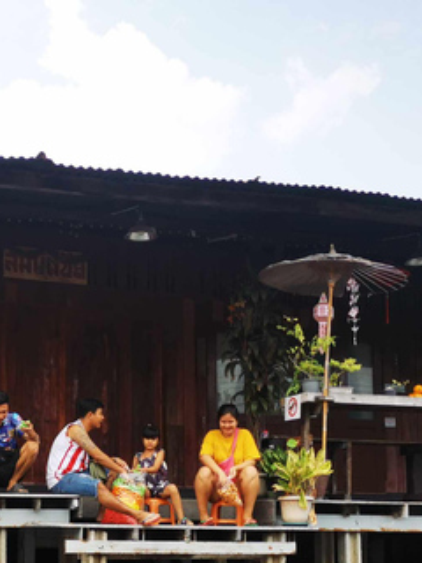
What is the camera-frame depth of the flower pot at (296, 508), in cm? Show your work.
Edges: (279, 509), (314, 509)
Real span parallel to the image plane ≈ 31.5 cm
Span in the image = 314 − 279 = 35 px
Focal length ≈ 1140 px
Distance from the camera = focal length × real span ÷ span in the image = 1140 × 31.5 ÷ 35 = 1026.0 cm
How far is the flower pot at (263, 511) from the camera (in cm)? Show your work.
Edges: (265, 496), (265, 525)
Real span parallel to the image plane ≈ 26.7 cm
Span in the image = 525 − 496 = 29 px
Distance from the camera = focal length × real span ÷ span in the image = 1140 × 26.7 ÷ 29 = 1049.6 cm
